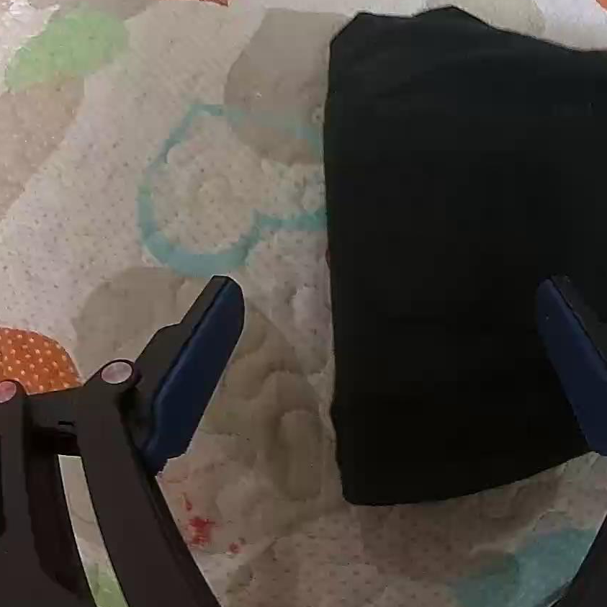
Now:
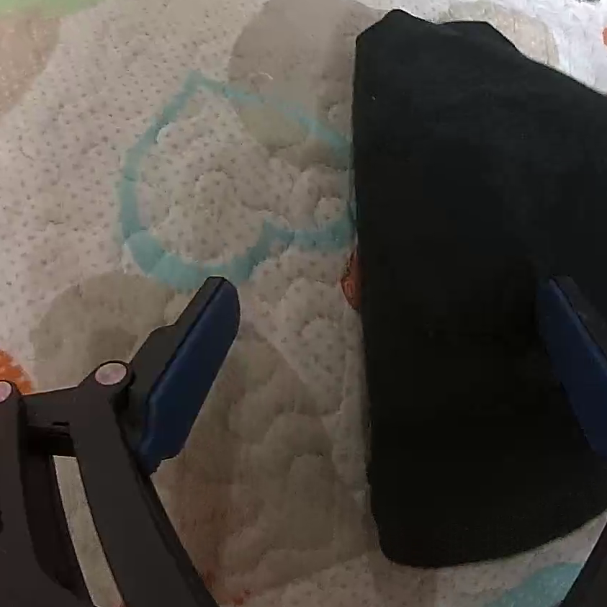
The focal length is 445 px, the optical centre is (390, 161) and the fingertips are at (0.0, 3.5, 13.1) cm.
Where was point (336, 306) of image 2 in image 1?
[321, 276]
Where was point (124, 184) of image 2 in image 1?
[141, 198]
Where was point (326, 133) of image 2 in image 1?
[310, 132]
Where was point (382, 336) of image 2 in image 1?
[349, 315]
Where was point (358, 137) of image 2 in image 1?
[327, 133]
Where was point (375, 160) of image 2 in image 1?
[341, 150]
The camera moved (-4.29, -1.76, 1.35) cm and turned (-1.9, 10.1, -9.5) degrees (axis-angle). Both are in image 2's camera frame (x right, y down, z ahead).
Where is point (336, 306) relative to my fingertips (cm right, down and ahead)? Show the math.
In image 1: (321, 276)
Lens distortion: small
Without the rotation = (321, 276) rotated by (1.9, -10.1, 9.5) degrees = (221, 245)
Shift in x = 221 - 336 = -115 px
Pixels from centre = 221 - 390 = -169 px
Depth = (focal length * move right - pixels from centre * move ahead) / shift = (445 * (-4.29) - (-169) * 1.35) / (-115) = (-1909.05 - (-228.15)) / (-115) = -1680.9 / (-115) = 14.6 cm
Right of the camera ~ -1.8 cm
Down from the camera ~ 5.0 cm
Offset = (right, down, depth) - fingertips = (-1.8, 5.0, 14.6) - (0.0, 3.5, 13.1) = (-1.8, 1.5, 1.5) cm
Between the fingers? no
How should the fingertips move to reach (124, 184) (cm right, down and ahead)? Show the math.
In image 1: (141, 198)
Lens distortion: large, but it has little effect on this depth
Without the rotation = (141, 198) rotated by (1.9, -10.1, 9.5) degrees = (24, 133)
Shift in x = 24 - 124 = -100 px
Pixels from centre = 24 - 390 = -366 px
Depth = (focal length * move right - pixels from centre * move ahead) / shift = (445 * (-4.29) - (-366) * 1.35) / (-100) = (-1909.05 - (-494.1)) / (-100) = -1414.95 / (-100) = 14.1 cm
Right of the camera ~ -9.6 cm
Down from the camera ~ 0.8 cm
Offset = (right, down, depth) - fingertips = (-9.6, 0.8, 14.1) - (0.0, 3.5, 13.1) = (-9.6, -2.7, 1.0) cm
Between the fingers? no
